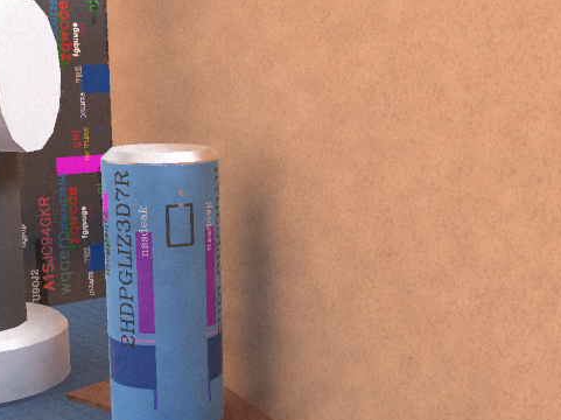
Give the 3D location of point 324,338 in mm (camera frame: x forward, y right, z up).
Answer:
(437, 19, -56)

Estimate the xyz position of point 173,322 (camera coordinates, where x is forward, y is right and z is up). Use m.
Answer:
(0.452, -0.048, -0.050)

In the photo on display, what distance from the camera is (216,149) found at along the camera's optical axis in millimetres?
528

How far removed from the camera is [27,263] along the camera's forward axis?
2.824ft

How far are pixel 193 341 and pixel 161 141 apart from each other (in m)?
0.18

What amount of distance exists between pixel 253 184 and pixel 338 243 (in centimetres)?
8.4

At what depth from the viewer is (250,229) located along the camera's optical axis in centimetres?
49.8

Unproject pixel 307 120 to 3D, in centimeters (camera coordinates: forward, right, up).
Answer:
(43.6, 1.2, 3.9)

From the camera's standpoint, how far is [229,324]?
1.744 feet

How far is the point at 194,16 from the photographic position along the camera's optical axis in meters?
0.54

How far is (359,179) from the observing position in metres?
0.40

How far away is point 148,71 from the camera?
2.001ft

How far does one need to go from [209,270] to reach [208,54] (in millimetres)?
127

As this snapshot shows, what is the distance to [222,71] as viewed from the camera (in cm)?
51.3

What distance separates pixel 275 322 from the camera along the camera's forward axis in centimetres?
48.0
